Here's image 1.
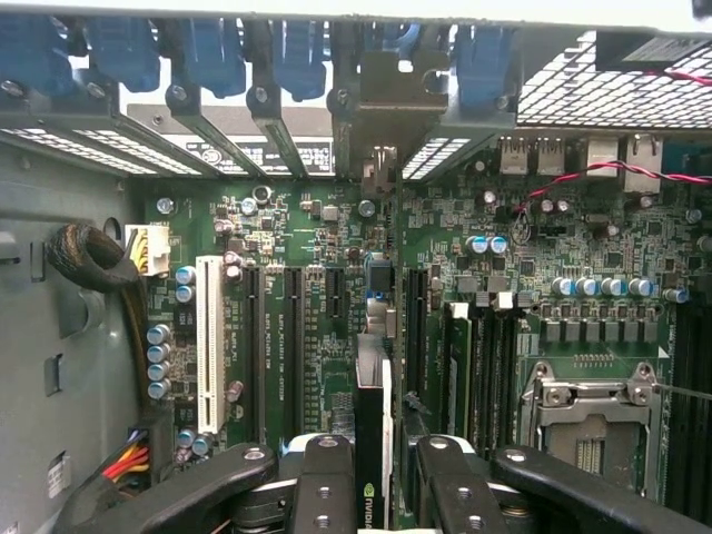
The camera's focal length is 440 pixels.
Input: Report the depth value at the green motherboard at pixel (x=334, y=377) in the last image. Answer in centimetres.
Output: 22.5 cm
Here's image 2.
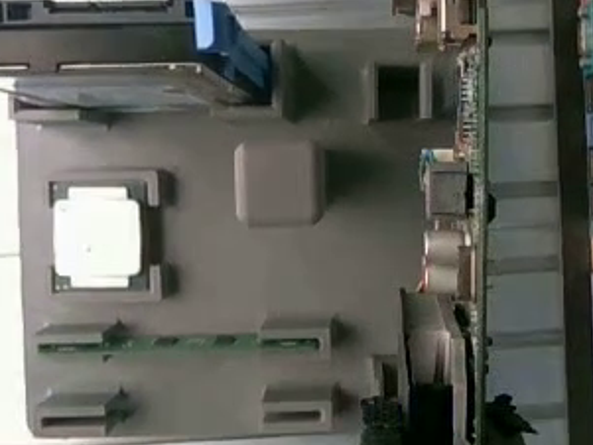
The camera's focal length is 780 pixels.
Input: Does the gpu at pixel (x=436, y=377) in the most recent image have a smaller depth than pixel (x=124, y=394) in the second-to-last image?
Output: yep
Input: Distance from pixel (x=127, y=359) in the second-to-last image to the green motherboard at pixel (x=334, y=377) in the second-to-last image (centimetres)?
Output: 10.3 cm
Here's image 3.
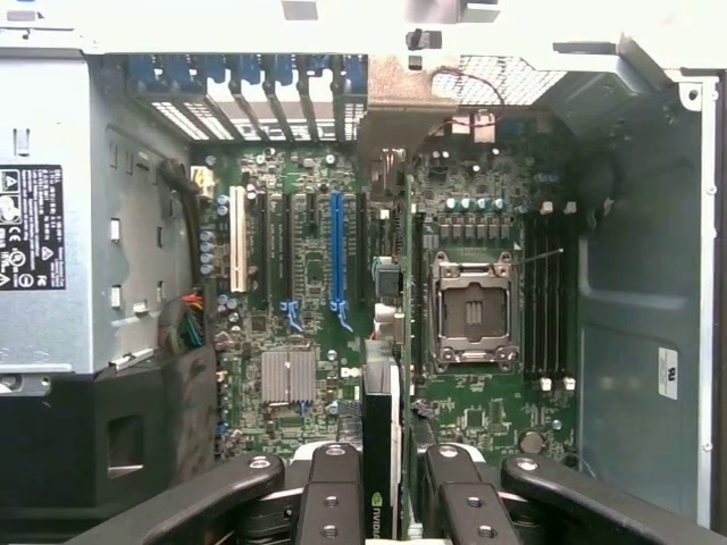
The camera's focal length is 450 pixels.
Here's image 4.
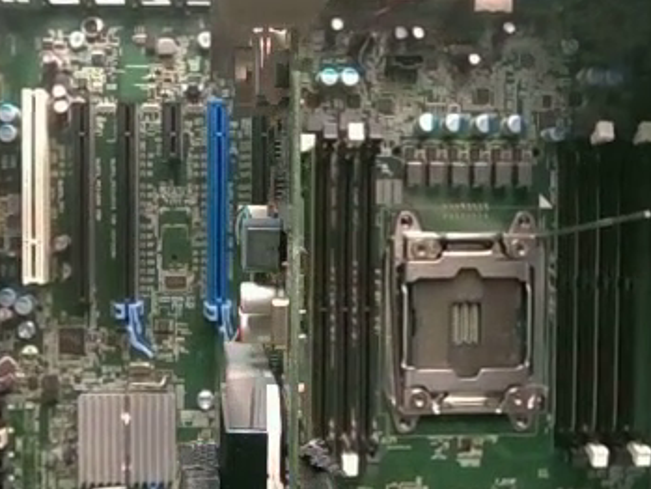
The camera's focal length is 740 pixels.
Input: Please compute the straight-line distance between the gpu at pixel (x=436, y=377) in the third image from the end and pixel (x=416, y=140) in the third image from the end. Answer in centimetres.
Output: 26.8 cm
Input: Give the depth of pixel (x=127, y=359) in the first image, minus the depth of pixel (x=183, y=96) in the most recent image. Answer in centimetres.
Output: -11.6 cm
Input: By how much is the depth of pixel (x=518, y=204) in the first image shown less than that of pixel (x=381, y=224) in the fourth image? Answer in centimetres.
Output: 12.7 cm
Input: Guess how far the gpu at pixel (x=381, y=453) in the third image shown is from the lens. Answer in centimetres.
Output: 12.0 cm
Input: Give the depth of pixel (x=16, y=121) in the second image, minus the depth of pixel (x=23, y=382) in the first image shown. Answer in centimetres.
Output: 23.8 cm
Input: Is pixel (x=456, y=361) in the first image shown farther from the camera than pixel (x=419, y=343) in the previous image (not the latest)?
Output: nope
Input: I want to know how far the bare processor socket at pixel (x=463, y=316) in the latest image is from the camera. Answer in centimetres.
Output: 35.5 cm
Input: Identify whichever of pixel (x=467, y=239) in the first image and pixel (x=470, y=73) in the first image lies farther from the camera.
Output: pixel (x=467, y=239) in the first image
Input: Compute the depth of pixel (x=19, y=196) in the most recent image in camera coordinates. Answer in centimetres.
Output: 31.8 cm
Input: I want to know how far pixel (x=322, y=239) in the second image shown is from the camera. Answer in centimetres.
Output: 40.4 cm
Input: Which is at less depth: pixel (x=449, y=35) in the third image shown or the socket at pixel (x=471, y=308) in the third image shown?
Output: pixel (x=449, y=35) in the third image shown
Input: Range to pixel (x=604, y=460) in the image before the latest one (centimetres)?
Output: 34.4 cm
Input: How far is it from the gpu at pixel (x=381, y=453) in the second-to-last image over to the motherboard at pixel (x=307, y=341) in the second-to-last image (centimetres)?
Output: 26.1 cm
